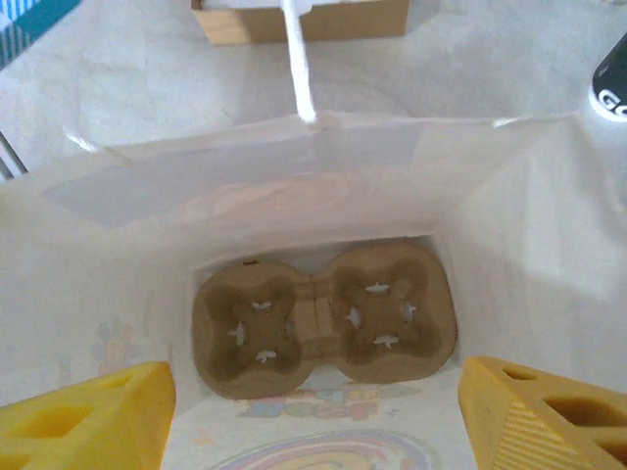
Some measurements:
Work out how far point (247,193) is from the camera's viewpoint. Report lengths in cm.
17.4 centimetres.
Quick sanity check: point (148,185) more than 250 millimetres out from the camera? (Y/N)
N
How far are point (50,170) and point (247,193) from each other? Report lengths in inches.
3.0 inches or so.
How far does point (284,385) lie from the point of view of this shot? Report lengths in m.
Depth: 0.308 metres.
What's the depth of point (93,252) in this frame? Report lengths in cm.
It's about 19.9 centimetres away.
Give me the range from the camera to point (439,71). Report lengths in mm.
Around 387 millimetres.
